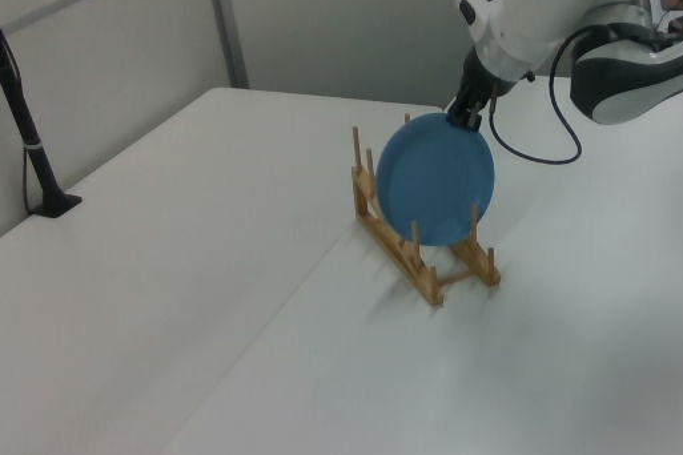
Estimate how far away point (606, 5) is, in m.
0.92
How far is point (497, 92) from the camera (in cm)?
105.6
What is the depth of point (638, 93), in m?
0.90
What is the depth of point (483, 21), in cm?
98.1
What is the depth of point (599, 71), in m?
0.91
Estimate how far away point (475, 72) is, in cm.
103.9
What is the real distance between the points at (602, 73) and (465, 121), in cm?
23.3
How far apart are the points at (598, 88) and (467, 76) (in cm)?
21.0
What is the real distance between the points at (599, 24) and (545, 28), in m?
0.06
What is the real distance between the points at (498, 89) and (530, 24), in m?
0.14
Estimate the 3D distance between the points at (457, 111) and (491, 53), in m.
0.17
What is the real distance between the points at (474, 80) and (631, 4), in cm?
22.1
